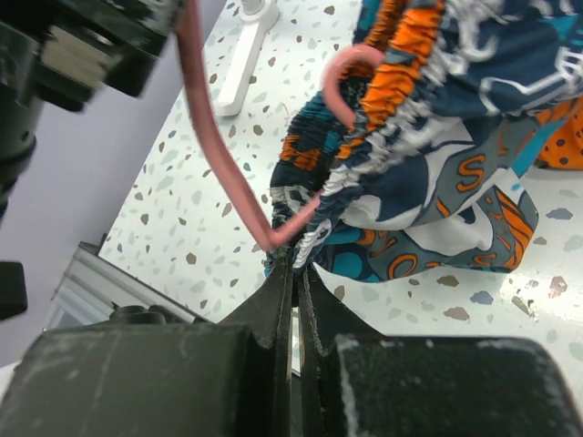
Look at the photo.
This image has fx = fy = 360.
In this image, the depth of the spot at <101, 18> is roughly 6.5cm.
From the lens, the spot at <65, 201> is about 52.1cm away.
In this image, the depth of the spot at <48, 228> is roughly 51.5cm.
